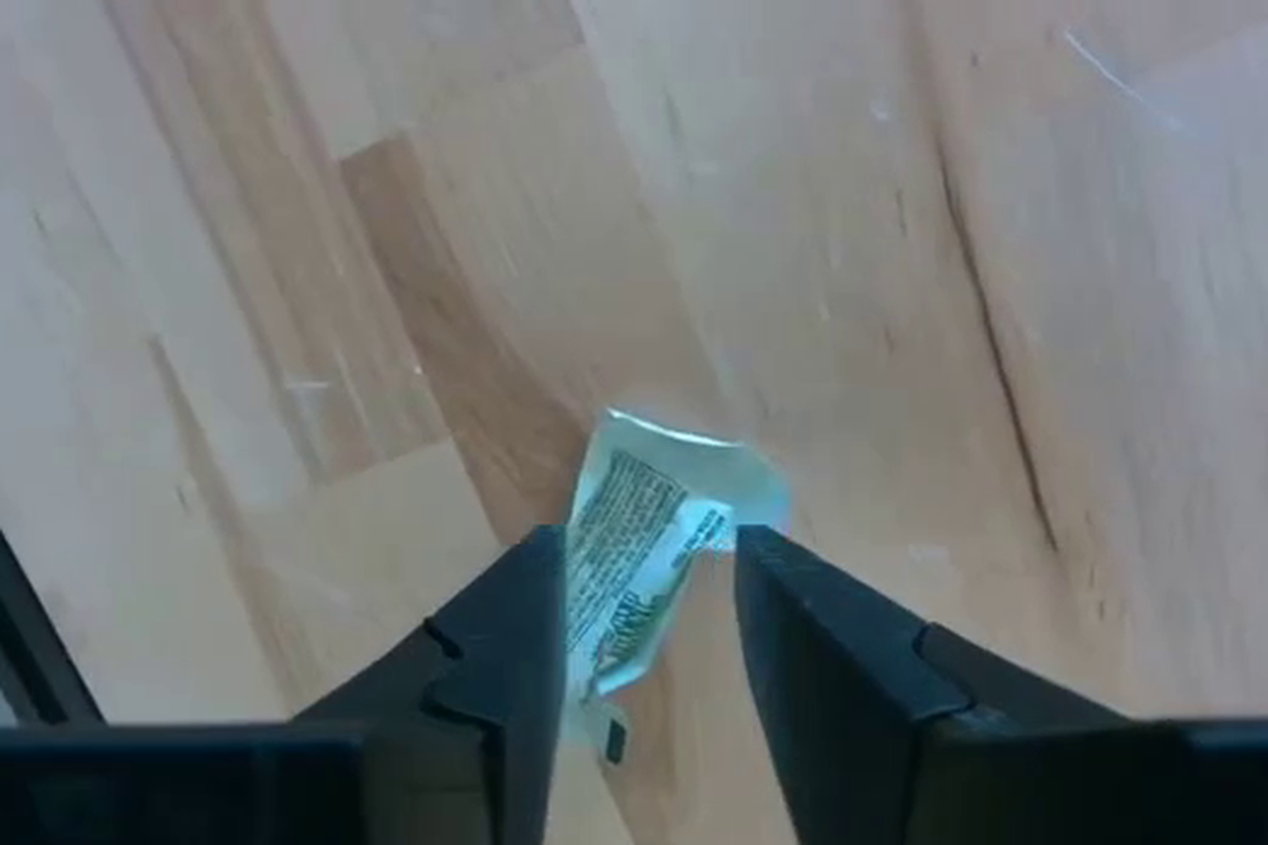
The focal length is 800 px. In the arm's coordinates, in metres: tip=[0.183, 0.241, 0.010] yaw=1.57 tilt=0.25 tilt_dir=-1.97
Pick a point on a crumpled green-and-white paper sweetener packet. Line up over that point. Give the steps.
Crumpled green-and-white paper sweetener packet: at (642, 547)
Going straight down, the gripper lands at: (684, 528)
Error right in the image ≈ -0.007 m
Error up in the image ≈ -0.004 m
Image right, in the arm's axes = (cos(yaw), sin(yaw)) = (cos(1.57), sin(1.57)) = (0.001, 1.000)
Image up, in the arm's axes = (-sin(yaw), cos(yaw)) = (-1.000, 0.001)
Move = error right · image right + error up · image up = -0.007 · (0.001, 1.000) + (-0.004) · (-1.000, 0.001) = (0.004, -0.007) m
New position = tip + move = (0.183, 0.241) + (0.004, -0.007) = (0.187, 0.234) m
Distance to move = √(0.004² + (-0.007)²) = 0.008 m
Lined up before moving (within 0.02 m)? 0.008 < 0.02, so yes
